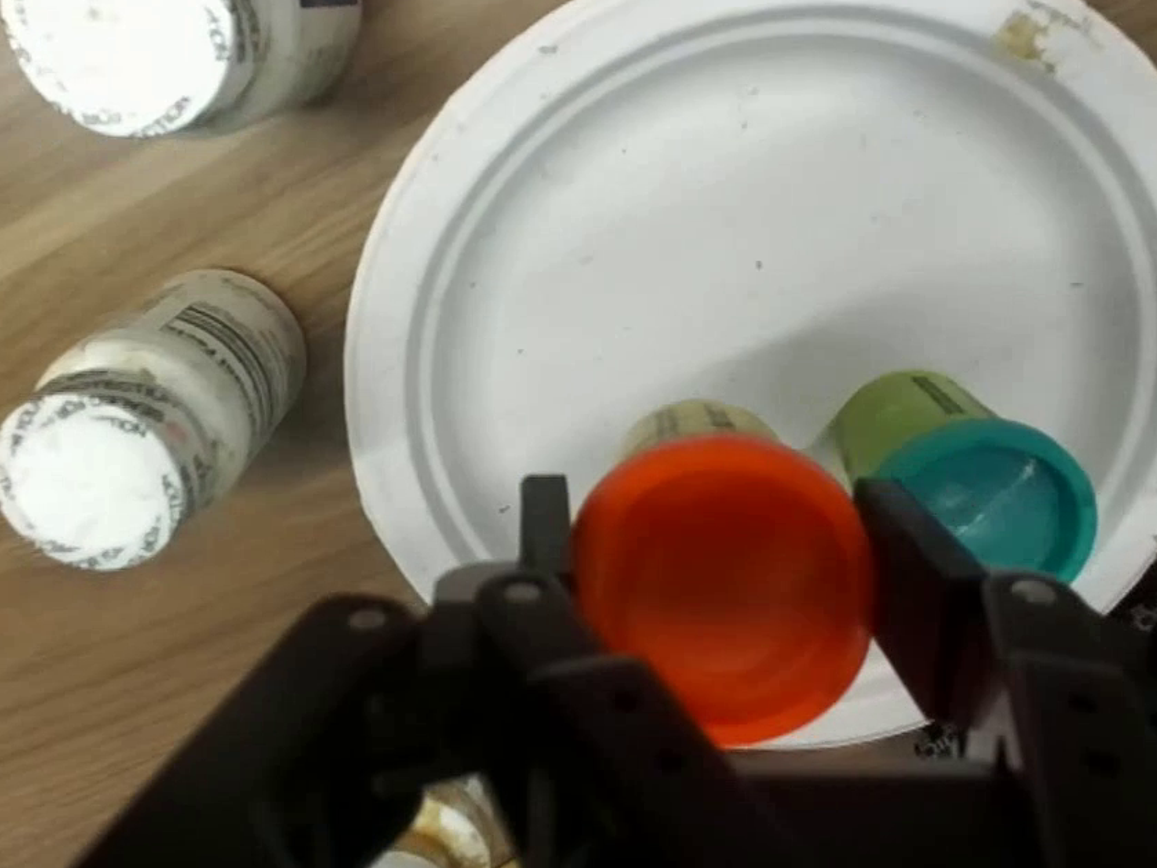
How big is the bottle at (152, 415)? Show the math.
True span ≈ 8.5 cm
Endpoints: (19, 533), (282, 303)
Span in pixels = √((282 − 19)² + (533 − 303)²) = 349 px
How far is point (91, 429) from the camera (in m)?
0.196
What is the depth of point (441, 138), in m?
0.230
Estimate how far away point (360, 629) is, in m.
0.114
